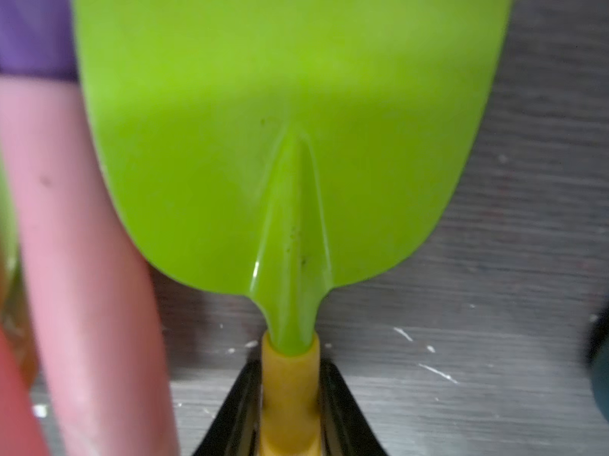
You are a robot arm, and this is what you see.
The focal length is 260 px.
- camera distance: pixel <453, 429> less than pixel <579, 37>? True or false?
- False.
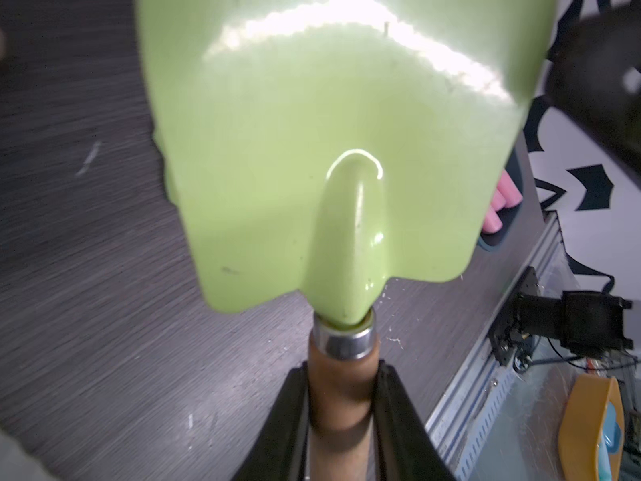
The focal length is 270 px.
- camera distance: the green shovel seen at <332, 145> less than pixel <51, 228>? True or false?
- True.
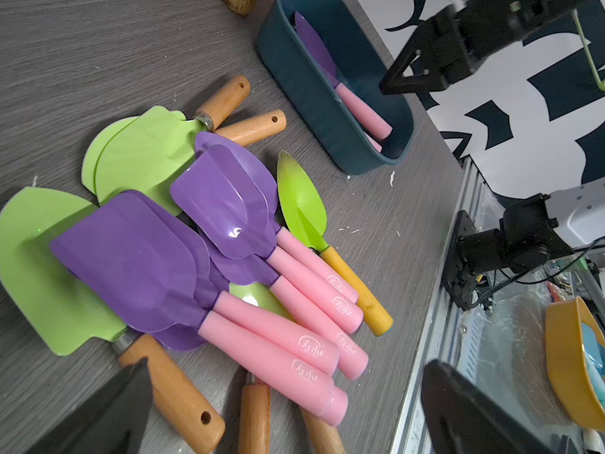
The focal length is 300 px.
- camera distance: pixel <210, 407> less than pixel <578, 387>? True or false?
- True.
